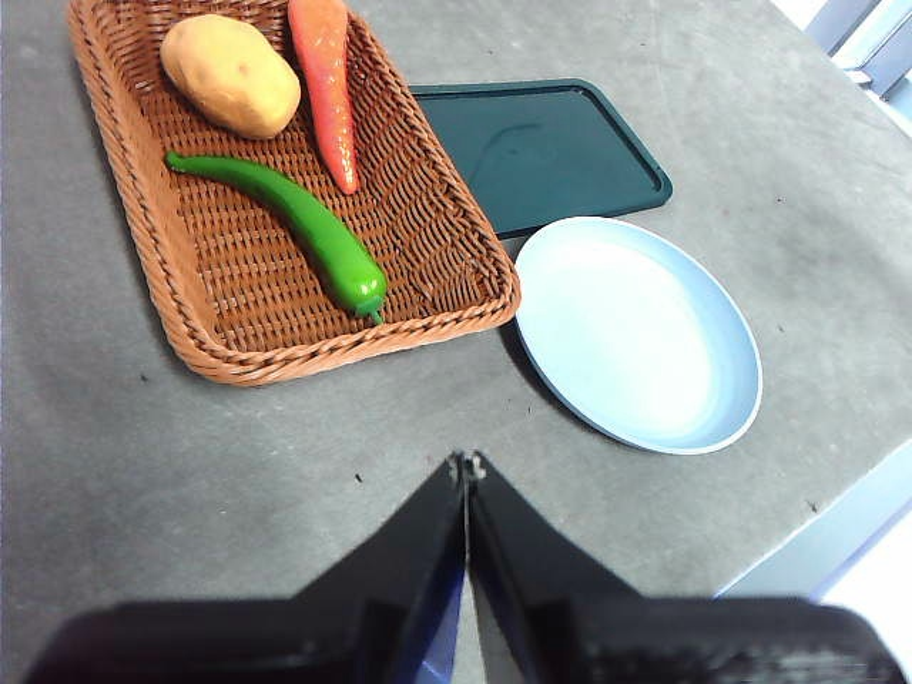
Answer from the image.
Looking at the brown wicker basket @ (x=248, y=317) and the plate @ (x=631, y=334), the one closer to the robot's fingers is the brown wicker basket.
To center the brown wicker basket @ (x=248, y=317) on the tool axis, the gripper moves 122 mm to the left and 42 mm down.
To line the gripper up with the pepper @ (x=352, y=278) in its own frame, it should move 64 mm to the left and 22 mm down.
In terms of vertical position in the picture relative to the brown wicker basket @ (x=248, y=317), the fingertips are further down.
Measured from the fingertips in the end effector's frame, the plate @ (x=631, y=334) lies 121 mm to the right, 88 mm down and 331 mm forward.
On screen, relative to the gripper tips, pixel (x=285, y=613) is lower.
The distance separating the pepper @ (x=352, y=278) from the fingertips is 247 mm.
